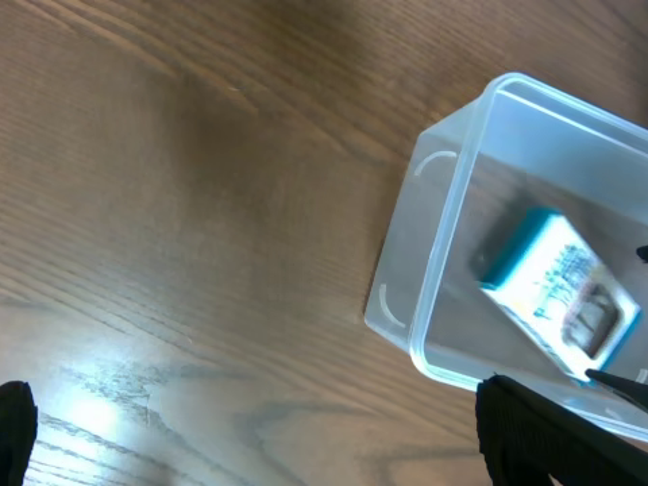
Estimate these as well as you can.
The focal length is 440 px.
Forward distance along the gripper's axis, fingertips to the container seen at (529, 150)? A rough figure will do. -> 0.27 metres
